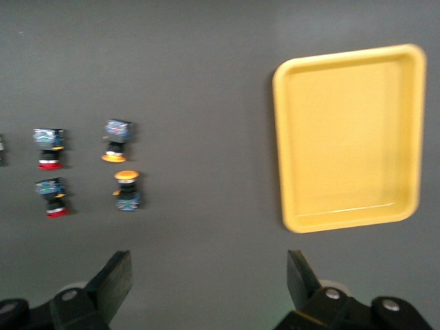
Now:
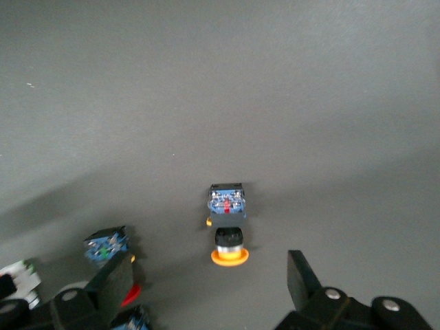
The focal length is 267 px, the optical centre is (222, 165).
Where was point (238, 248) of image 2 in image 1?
[119, 154]
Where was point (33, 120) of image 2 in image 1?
[18, 53]
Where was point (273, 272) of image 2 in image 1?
[139, 177]
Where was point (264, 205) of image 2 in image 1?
[141, 137]
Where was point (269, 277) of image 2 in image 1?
[137, 179]
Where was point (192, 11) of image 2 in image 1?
[122, 20]
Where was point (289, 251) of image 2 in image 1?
on the gripper
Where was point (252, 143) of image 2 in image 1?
[141, 101]
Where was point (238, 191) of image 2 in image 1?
[126, 124]
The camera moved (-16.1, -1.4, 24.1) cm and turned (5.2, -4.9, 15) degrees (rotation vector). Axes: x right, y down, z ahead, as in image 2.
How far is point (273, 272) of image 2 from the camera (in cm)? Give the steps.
In image 1: (139, 177)
Lens distortion: small
With the camera's turn undone = (139, 177) rotated by (-5.2, 4.9, -15) degrees = (171, 219)
Disparity in x = 171 − 273 = -102 px
Pixels from centre = 171 − 222 = -51 px
Depth = (focal length × move right − pixels from centre × move ahead) / disparity = (267 × (-16.1) − (-51) × 24.1) / (-102) = (-4298.7 − (-1229.1)) / (-102) = -3069.6 / (-102) = 30.1 cm
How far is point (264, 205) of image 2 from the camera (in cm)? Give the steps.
In image 1: (141, 137)
Lens distortion: small
With the camera's turn undone = (141, 137) rotated by (-5.2, 4.9, -15) degrees = (164, 180)
Disparity in x = 164 − 264 = -100 px
Pixels from centre = 164 − 222 = -58 px
Depth = (focal length × move right − pixels from centre × move ahead) / disparity = (267 × (-16.1) − (-58) × 24.1) / (-100) = (-4298.7 − (-1397.8)) / (-100) = -2900.9 / (-100) = 29.0 cm
